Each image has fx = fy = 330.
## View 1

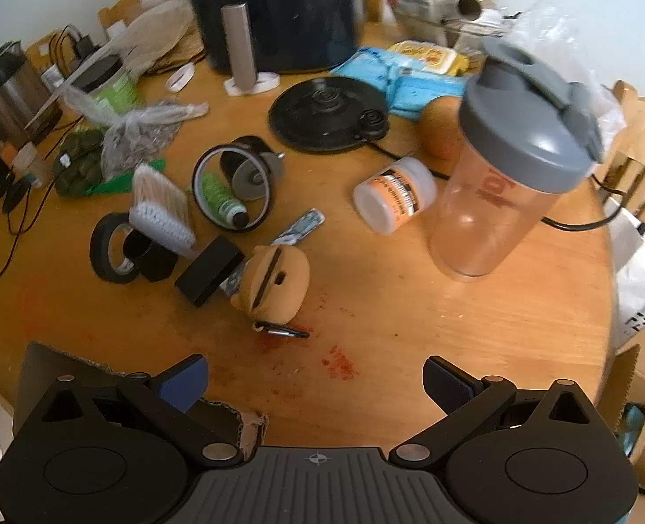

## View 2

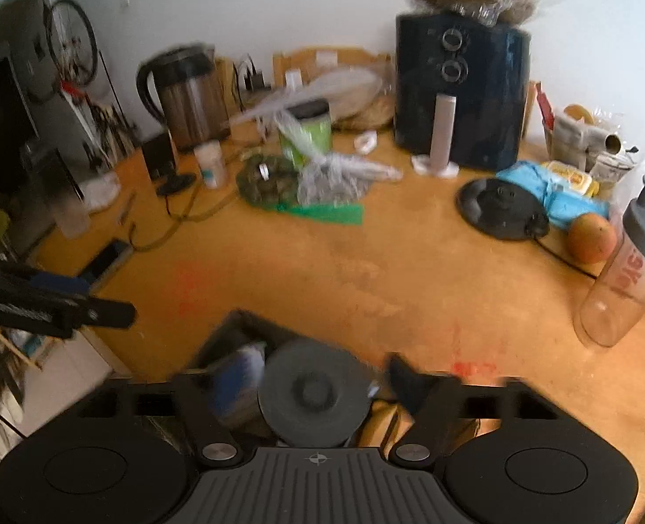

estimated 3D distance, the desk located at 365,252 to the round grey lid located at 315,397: 322 mm
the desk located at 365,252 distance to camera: 432 mm
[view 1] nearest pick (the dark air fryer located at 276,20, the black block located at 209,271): The black block
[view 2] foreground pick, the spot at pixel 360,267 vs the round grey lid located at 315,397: The round grey lid located at 315,397
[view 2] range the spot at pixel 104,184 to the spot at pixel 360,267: 598 mm
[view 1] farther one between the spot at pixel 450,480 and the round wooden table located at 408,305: The round wooden table located at 408,305
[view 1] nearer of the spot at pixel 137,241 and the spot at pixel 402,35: The spot at pixel 137,241
